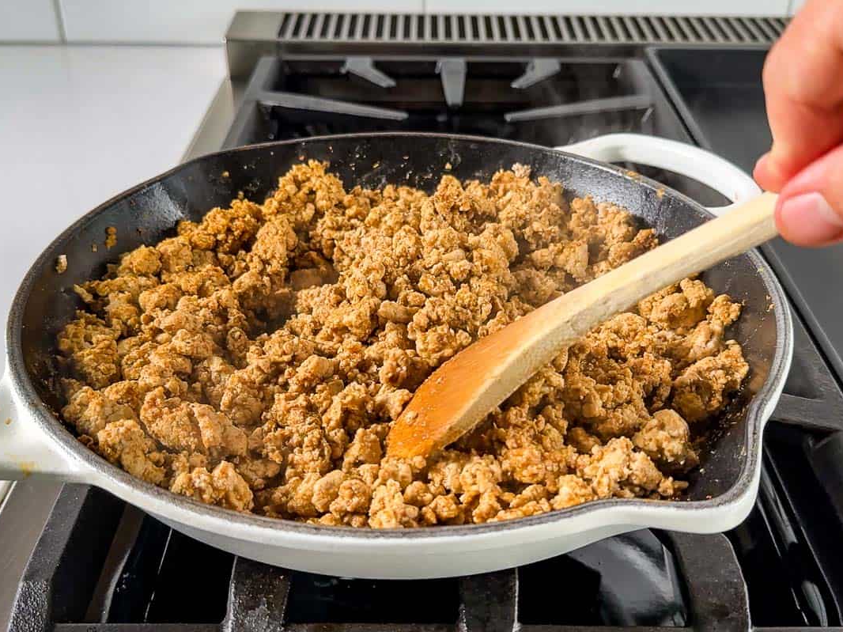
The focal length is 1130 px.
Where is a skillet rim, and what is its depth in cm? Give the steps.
Location: (278, 524)
Edges: (10, 370), (779, 381)
Span in pixels = sqrt((779 - 10)**2 + (381 - 370)**2) = 769 px
Physical span ~ 25.4 cm
Distance = focal length * physical span / span in pixels = 1130 * 25.4 / 769 = 37.3 cm
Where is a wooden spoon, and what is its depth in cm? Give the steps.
Location: (563, 329)
Edges: (387, 440), (776, 195)
Span in pixels = sqrt((776 - 387)**2 + (440 - 195)**2) = 460 px
Physical span ~ 16.6 cm
Distance = focal length * physical span / span in pixels = 1130 * 16.6 / 460 = 40.8 cm
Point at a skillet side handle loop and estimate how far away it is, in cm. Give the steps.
Location: (673, 161)
Edges: (559, 146), (760, 190)
Span in pixels = sqrt((760 - 559)**2 + (190 - 146)**2) = 206 px
Physical span ~ 9.8 cm
Distance = focal length * physical span / span in pixels = 1130 * 9.8 / 206 = 53.8 cm
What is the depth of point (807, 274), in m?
0.591
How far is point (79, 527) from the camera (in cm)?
41.3
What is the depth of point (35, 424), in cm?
37.7
